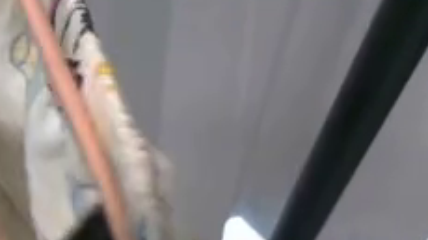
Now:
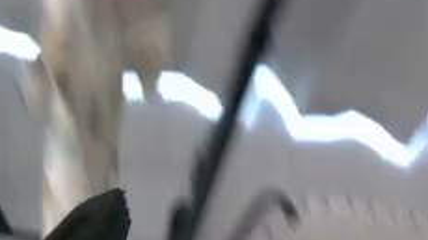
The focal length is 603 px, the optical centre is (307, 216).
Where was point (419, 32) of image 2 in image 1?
[403, 165]
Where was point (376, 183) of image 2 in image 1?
out of view
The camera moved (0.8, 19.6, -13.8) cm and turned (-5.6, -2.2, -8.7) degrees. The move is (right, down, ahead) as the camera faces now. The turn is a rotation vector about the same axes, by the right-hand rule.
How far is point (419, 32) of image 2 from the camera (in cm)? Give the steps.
Same point in image 1: (403, 165)
Lens distortion: small
Without the rotation = (403, 165) rotated by (5.6, 2.2, 8.7) degrees = (439, 122)
Disparity in y = 122 − 32 = 90 px
Pixels from centre = 122 − 216 = -94 px
Depth = (focal length × move down − pixels from centre × move ahead) ÷ disparity = (603 × 19.6 − (-94) × (-13.8)) ÷ 90 = (11818.8 − 1297.2) ÷ 90 = 10521.6 ÷ 90 = 116.9 cm
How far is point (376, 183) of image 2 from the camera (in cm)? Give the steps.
Same point in image 1: out of view, so can't triangulate
Depth ≈ 146.6 cm
